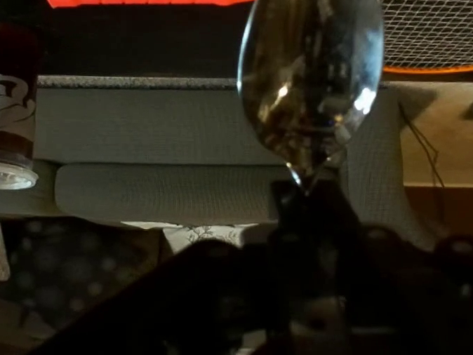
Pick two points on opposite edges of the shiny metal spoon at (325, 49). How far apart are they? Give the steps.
Actual span ≈ 4.1 cm
Endpoints: (243, 42), (382, 55)
Apparent span = √((382 − 243)² + (55 − 42)²) = 140 px
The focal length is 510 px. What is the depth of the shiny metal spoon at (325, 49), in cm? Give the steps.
Depth = focal length × actual span ÷ apparent span = 510 × 4.1 ÷ 140 = 14.9 cm
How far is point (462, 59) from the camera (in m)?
0.540
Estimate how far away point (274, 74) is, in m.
0.156
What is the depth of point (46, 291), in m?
1.845
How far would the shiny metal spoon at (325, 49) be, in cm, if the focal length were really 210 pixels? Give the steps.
Depth = focal length × actual span ÷ apparent span = 210 × 4.1 ÷ 140 = 6.1 cm
